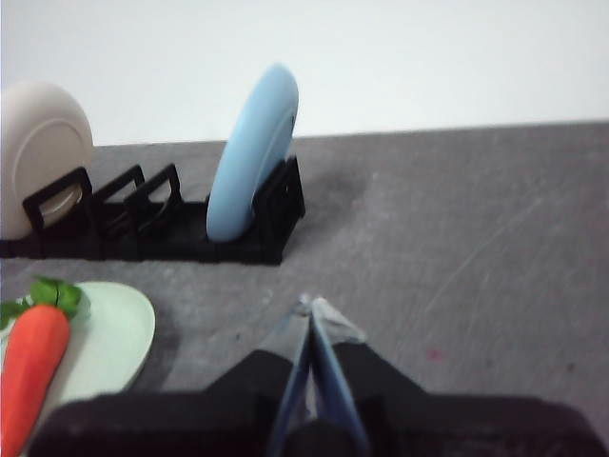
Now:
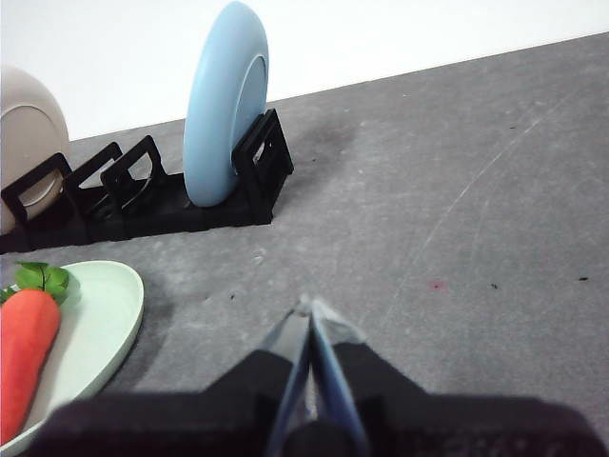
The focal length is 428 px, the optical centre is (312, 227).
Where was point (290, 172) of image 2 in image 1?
[302, 216]
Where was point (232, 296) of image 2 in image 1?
[238, 336]
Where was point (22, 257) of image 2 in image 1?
[32, 264]
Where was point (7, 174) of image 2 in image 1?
[31, 184]
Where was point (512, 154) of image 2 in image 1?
[514, 231]
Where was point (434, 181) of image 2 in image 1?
[439, 246]
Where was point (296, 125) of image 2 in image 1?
[310, 166]
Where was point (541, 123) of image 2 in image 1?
[544, 203]
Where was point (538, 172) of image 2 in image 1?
[536, 253]
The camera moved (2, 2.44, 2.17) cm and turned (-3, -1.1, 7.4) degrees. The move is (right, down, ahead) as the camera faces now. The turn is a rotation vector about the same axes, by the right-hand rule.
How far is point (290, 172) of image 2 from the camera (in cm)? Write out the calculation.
Match in image 1: (302, 216)
Lens distortion: small
Corrected for the turn = (302, 216) rotated by (3, 1.1, -7.4) degrees = (307, 194)
Parallax in y = 194 - 172 = 22 px
Pixels from centre = 194 - 227 = -33 px
Depth = (focal length · move down - pixels from centre · move ahead) / parallax = (428 · 2.44 - (-33) · 2.17) / 22 = (1044.32 - (-71.61)) / 22 = 1115.93 / 22 = 50.7 cm
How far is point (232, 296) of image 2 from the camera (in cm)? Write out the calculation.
Match in image 1: (238, 336)
Lens distortion: small
Corrected for the turn = (238, 336) rotated by (3, 1.1, -7.4) degrees = (260, 320)
Parallax in x = 260 - 232 = 28 px
Pixels from centre = 260 - 312 = -52 px
Depth = (focal length · move right - pixels from centre · move ahead) / parallax = (428 · 2 - (-52) · 2.17) / 28 = (856 - (-112.84)) / 28 = 968.84 / 28 = 34.6 cm
